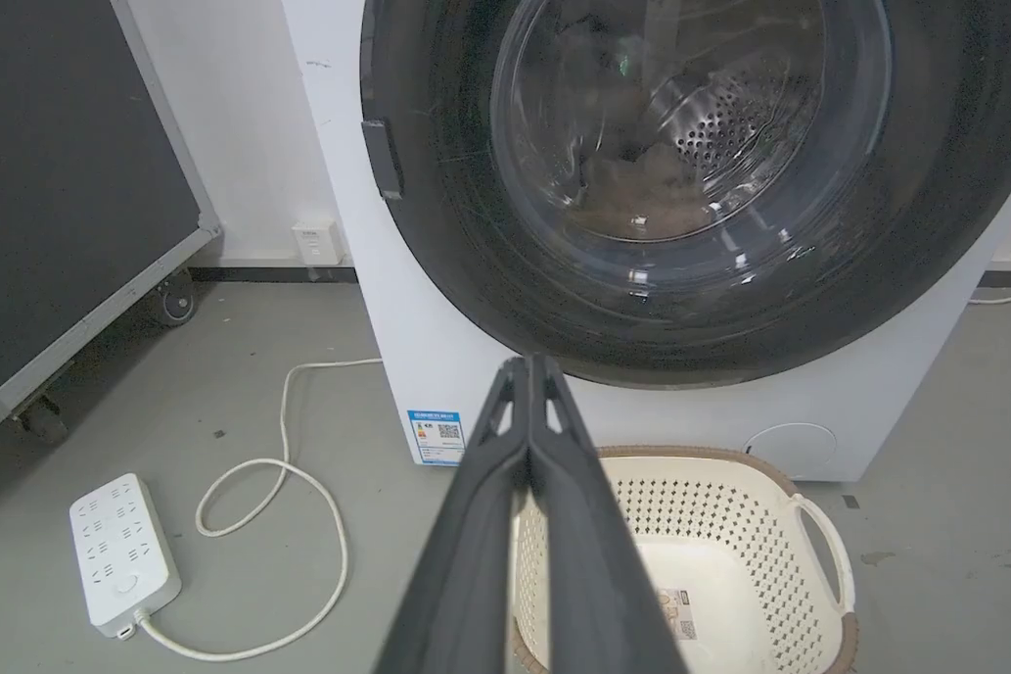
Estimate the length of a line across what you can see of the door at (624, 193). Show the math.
True span ≈ 48.2 cm
Endpoints: (381, 193), (1009, 193)
Span in pixels = 1009 - 381 = 628 px
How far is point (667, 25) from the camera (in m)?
0.366
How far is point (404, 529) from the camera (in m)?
0.642
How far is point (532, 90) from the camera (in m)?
0.398
